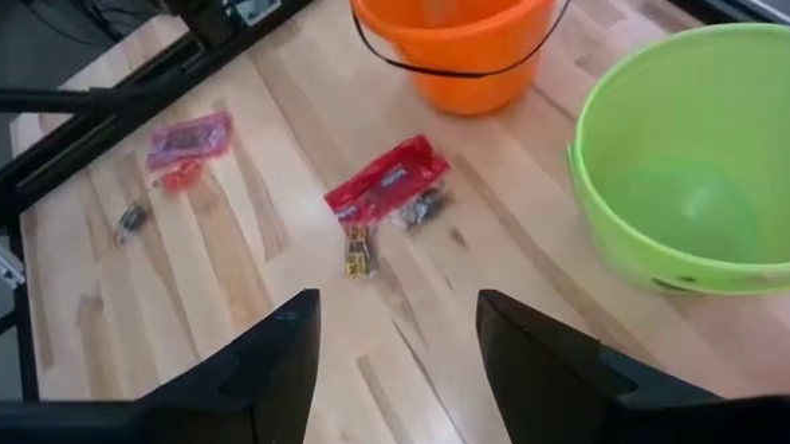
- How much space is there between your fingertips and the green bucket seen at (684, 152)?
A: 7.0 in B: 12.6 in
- B
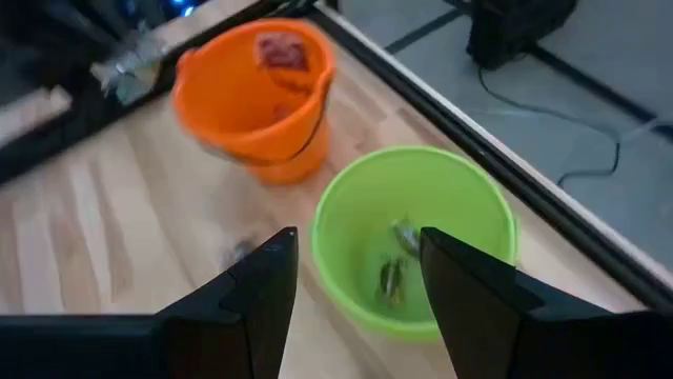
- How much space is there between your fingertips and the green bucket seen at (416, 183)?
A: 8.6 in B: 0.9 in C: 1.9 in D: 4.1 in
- A
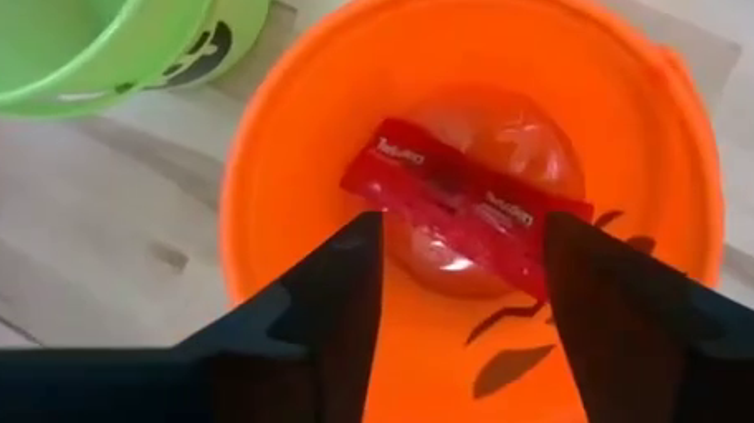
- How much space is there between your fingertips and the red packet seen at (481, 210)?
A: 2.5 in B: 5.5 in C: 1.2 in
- B
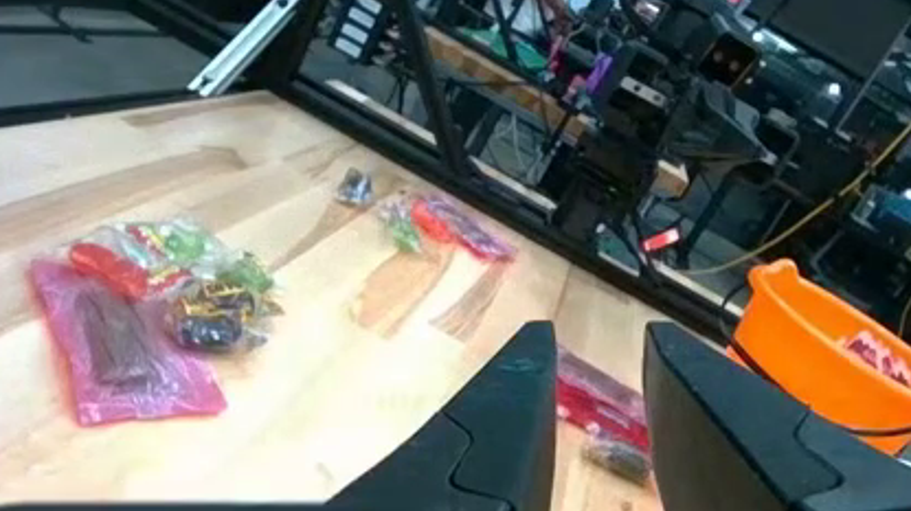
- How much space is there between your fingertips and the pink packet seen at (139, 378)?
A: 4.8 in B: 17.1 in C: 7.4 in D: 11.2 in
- D
